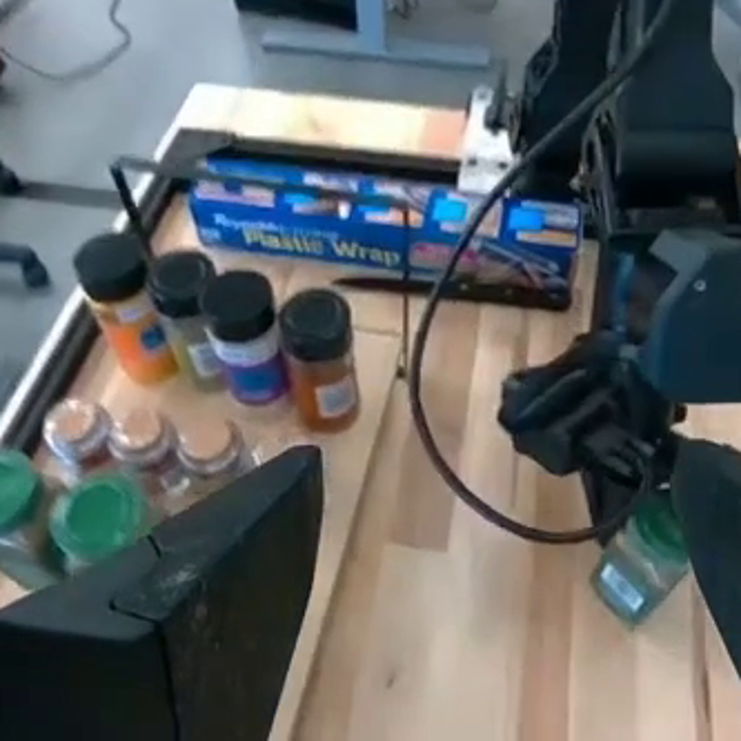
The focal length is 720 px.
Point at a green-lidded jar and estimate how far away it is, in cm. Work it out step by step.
Position in the image: (639, 570)
Edges: (619, 533), (675, 584)
Span in pixels = √((675 - 619)² + (584 - 533)²) = 76 px
True span ≈ 4.3 cm
Depth = focal length · true span / span in pixels = 720 · 4.3 / 76 = 40.7 cm
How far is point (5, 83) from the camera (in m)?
2.16
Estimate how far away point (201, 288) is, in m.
0.45
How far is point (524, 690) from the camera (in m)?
0.45
